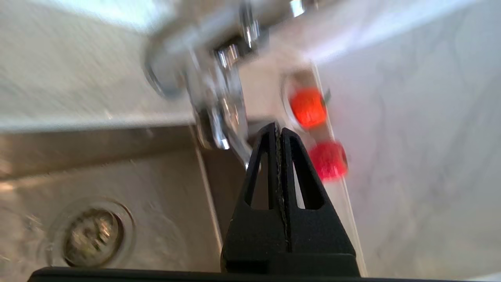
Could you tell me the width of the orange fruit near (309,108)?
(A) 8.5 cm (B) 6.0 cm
(B)
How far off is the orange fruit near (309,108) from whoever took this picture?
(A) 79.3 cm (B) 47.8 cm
(B)
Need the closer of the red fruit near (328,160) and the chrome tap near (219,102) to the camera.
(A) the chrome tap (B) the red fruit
(A)
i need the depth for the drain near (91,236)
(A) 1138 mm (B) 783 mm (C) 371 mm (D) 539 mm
(C)
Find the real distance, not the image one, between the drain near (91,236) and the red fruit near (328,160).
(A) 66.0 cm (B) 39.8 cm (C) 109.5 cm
(B)
